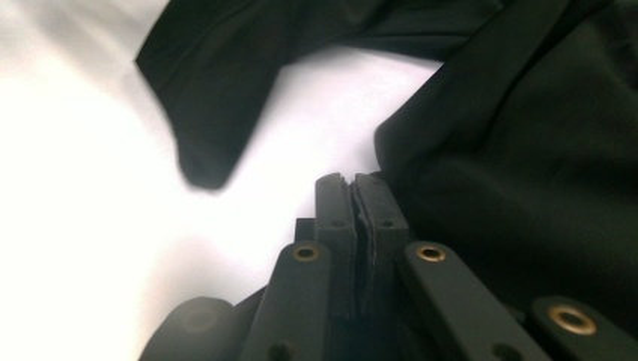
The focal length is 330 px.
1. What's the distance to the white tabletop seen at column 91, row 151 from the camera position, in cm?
Roughly 14.3 centimetres
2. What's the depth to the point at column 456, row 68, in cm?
Roughly 12.0 centimetres
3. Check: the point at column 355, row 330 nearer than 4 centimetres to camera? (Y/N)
N
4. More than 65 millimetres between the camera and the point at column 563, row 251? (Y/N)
Y
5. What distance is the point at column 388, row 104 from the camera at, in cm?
Roughly 14.4 centimetres
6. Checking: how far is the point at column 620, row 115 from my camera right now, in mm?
Roughly 102 millimetres
